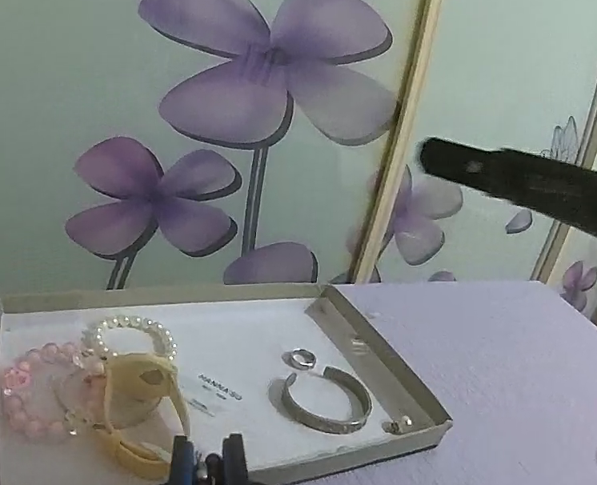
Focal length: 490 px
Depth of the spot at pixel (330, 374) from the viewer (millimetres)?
375 mm

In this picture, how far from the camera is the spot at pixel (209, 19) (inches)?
25.8 in

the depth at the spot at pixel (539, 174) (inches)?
5.6 in

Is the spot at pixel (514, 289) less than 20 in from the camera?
no

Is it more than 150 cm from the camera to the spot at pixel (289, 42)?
no

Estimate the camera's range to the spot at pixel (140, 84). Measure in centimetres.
65.0 cm

